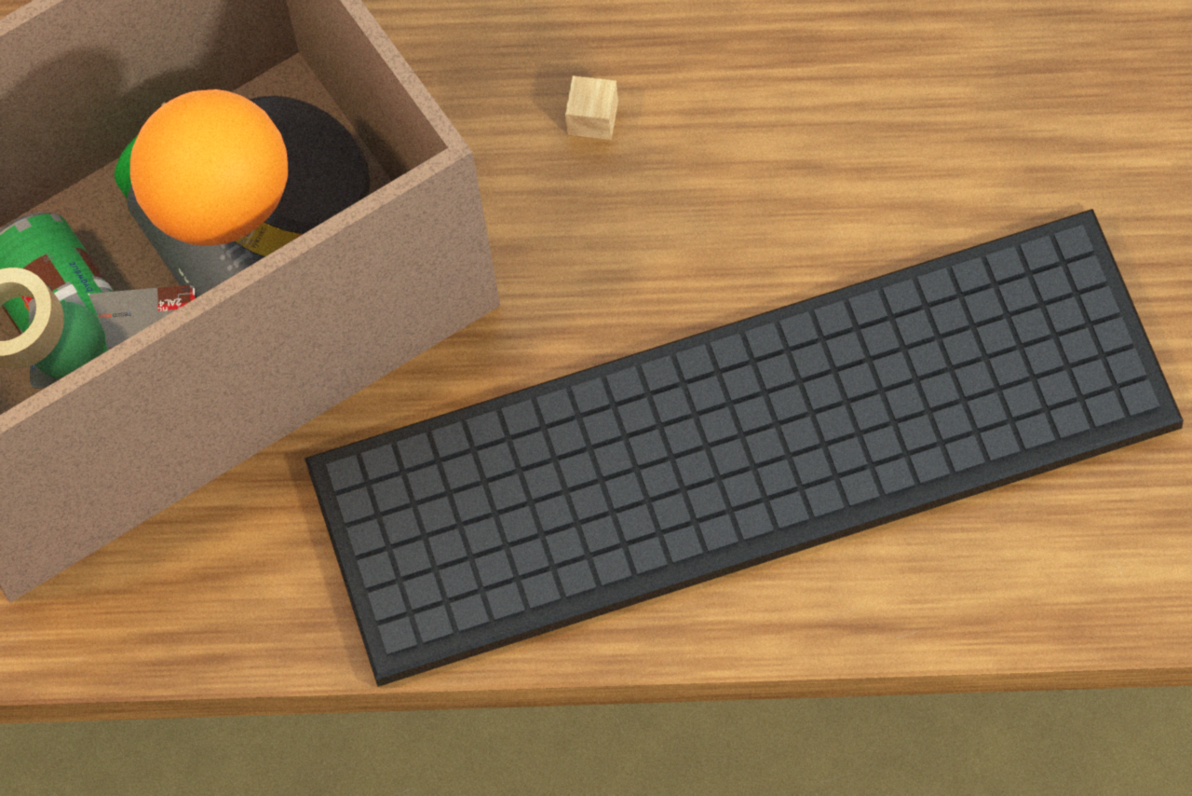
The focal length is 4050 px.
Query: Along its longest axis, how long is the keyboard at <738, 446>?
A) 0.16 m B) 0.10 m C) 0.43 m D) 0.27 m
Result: C)
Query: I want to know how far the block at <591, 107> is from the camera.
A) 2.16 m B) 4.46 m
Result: A)
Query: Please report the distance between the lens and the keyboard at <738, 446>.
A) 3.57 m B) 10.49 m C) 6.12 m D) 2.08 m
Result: D)
